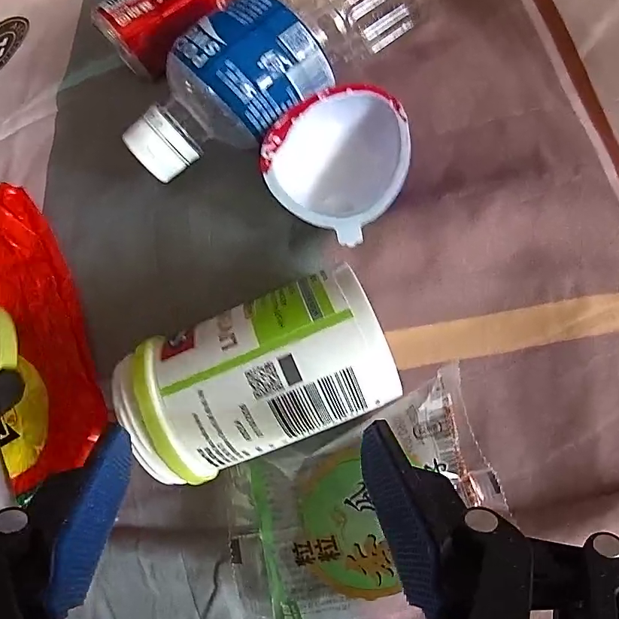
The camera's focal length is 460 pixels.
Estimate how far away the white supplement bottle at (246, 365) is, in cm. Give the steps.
Actual size ≈ 4.8 cm
Edges: (224, 312), (282, 448)
Size in pixels = √((282 − 224)² + (448 − 312)²) = 148 px
Distance from the camera = focal length × actual size / size in pixels = 460 × 4.8 / 148 = 14.9 cm
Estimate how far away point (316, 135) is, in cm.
18.1
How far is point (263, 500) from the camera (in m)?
0.162
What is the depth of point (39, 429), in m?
0.214
